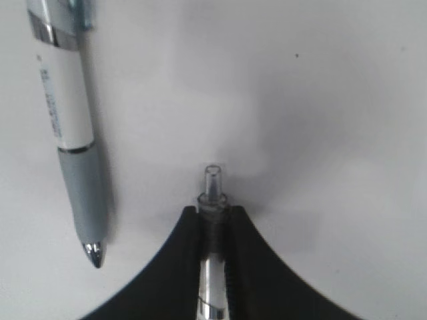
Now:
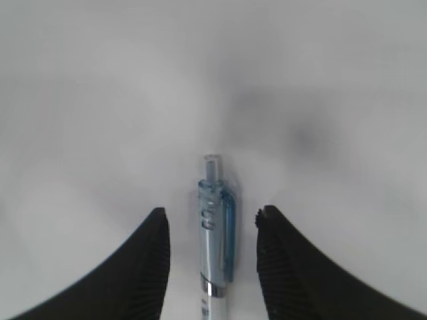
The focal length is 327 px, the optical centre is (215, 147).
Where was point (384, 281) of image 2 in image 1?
[323, 28]
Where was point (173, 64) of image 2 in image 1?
out of view
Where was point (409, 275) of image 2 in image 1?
[362, 16]
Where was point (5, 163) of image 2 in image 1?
out of view
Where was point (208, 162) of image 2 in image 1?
out of view
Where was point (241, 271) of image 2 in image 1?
[105, 18]
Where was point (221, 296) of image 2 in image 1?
[69, 47]
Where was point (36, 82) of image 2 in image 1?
out of view
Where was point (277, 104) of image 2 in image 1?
out of view
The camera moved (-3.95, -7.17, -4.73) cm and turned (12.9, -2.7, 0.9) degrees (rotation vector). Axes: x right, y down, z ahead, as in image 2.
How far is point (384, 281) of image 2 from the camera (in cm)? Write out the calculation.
In image 1: (323, 28)
Lens distortion: small
With the camera's turn undone = (323, 28) rotated by (-12.9, 2.7, -0.9) degrees = (333, 103)
Parallax in y = 103 - 281 = -178 px
Pixels from centre = 103 - 147 = -44 px
Depth = (focal length * move down - pixels from centre * move ahead) / parallax = (327 * (-7.17) - (-44) * (-4.73)) / (-178) = (-2344.59 - 208.12) / (-178) = -2552.71 / (-178) = 14.3 cm
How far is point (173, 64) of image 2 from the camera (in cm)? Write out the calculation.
In image 1: out of view, so can't triangulate
Depth by eye ≈ 13.2 cm
